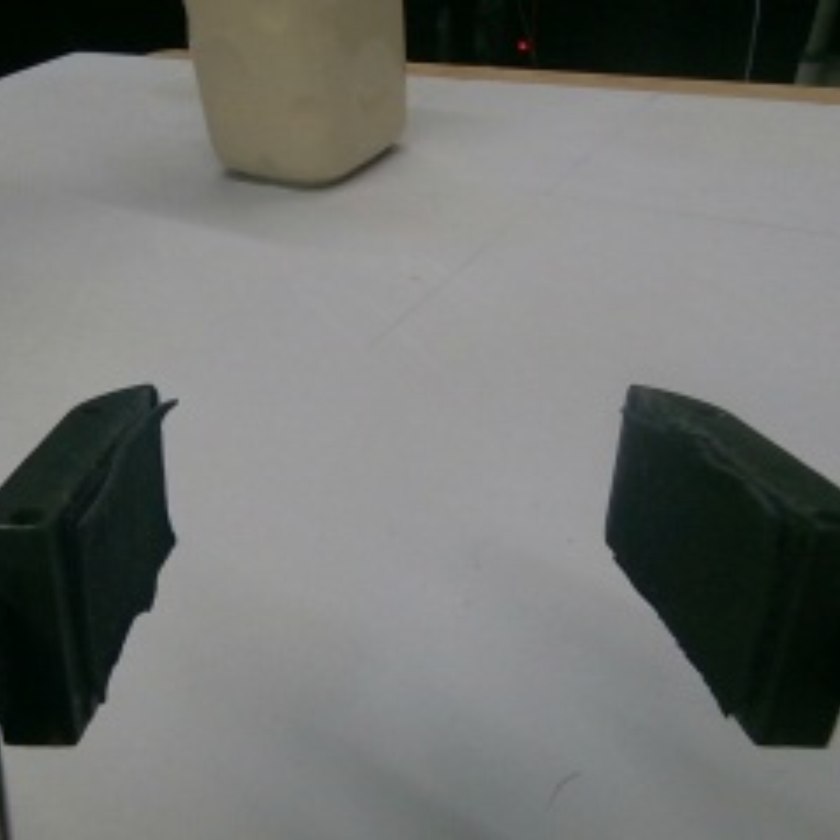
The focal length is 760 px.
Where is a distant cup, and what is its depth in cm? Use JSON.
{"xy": [299, 85], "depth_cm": 31.8}
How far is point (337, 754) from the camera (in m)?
0.139
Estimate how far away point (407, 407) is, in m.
0.216
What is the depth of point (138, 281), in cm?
29.8
